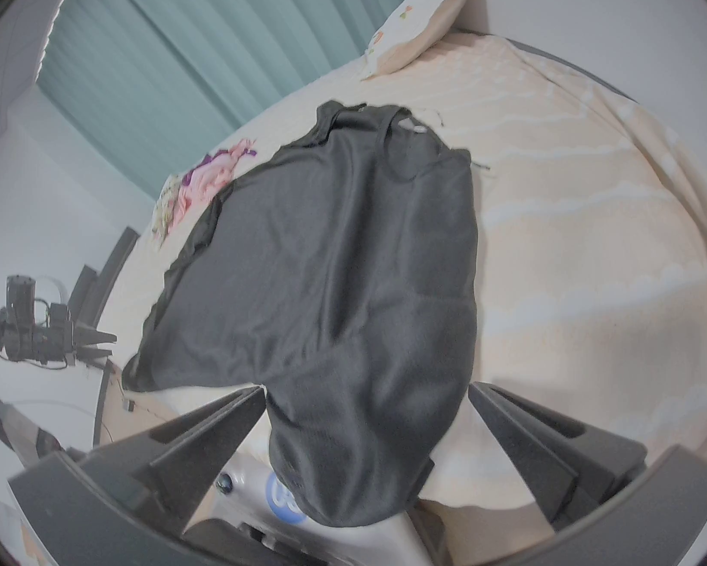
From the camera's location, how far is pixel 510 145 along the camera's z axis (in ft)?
0.553

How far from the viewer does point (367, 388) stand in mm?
119

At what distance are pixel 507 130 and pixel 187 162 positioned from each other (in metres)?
2.606

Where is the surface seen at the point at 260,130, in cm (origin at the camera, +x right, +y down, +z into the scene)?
(-36.4, -58.8, 72.6)

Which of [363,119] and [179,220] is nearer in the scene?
[363,119]

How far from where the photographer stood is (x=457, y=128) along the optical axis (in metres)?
0.220

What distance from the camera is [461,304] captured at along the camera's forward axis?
0.113 metres

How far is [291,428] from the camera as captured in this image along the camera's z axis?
0.123 metres

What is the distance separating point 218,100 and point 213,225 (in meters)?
1.696

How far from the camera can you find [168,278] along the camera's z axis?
0.407 metres

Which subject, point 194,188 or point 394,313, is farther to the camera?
point 194,188

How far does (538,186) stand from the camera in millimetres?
135

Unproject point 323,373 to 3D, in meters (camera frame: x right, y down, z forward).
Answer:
(-0.020, 0.058, 0.138)

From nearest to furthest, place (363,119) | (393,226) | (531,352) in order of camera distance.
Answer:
(531,352) → (393,226) → (363,119)

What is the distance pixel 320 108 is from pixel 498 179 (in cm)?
36.1

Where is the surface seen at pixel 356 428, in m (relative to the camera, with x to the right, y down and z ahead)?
(0.002, 0.081, 0.113)

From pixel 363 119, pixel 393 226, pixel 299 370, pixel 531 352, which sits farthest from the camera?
pixel 363 119

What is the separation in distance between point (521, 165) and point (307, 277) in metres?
0.219

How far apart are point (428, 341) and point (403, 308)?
0.022 metres

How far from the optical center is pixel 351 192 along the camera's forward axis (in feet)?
0.704

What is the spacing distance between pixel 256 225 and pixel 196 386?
0.228 metres

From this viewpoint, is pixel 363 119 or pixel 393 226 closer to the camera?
pixel 393 226

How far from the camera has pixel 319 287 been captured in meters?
0.187
